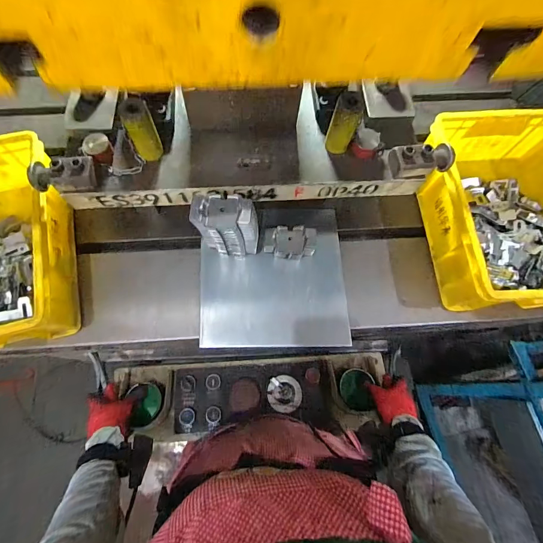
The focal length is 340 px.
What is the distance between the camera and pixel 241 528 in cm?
24.6

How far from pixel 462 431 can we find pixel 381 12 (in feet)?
5.302

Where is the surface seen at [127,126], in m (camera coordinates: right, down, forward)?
(-0.211, -0.214, 0.476)

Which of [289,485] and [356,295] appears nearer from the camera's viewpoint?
[289,485]

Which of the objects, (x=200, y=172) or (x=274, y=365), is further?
(x=274, y=365)

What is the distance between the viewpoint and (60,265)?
1.862 feet

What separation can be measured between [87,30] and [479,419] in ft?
5.544

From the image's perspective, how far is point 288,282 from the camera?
62.9 cm

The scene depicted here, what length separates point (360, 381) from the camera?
0.682m

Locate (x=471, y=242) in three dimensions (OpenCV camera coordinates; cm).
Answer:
(31.1, -4.6, 53.5)

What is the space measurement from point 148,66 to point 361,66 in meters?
0.134

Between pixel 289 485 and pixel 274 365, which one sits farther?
pixel 274 365

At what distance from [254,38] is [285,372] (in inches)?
24.17

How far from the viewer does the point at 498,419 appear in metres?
1.012

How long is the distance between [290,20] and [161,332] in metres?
0.536

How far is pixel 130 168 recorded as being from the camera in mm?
534

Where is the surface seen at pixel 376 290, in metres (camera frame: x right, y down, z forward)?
(0.198, 0.035, 0.646)

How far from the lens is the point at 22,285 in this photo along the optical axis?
0.537 m

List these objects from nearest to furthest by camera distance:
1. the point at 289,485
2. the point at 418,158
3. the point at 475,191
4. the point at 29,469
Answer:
the point at 289,485, the point at 418,158, the point at 475,191, the point at 29,469

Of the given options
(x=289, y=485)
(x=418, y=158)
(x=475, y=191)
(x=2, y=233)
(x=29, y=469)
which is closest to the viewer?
(x=289, y=485)

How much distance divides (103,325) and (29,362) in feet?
4.106

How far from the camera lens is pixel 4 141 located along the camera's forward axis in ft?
1.814

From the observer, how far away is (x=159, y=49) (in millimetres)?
191
